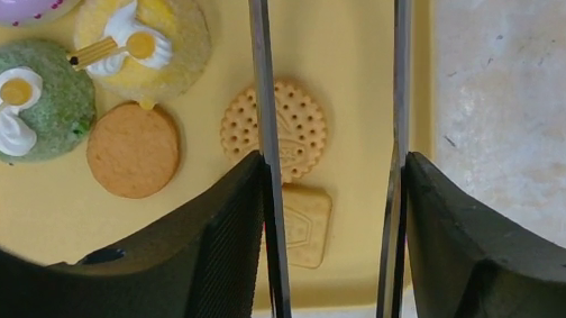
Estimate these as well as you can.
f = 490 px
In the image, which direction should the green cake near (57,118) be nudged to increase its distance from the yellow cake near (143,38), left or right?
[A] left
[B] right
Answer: [A] left
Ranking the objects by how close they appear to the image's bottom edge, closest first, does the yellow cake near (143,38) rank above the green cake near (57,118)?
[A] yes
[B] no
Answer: [B] no
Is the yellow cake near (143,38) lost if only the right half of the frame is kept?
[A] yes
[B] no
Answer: [A] yes
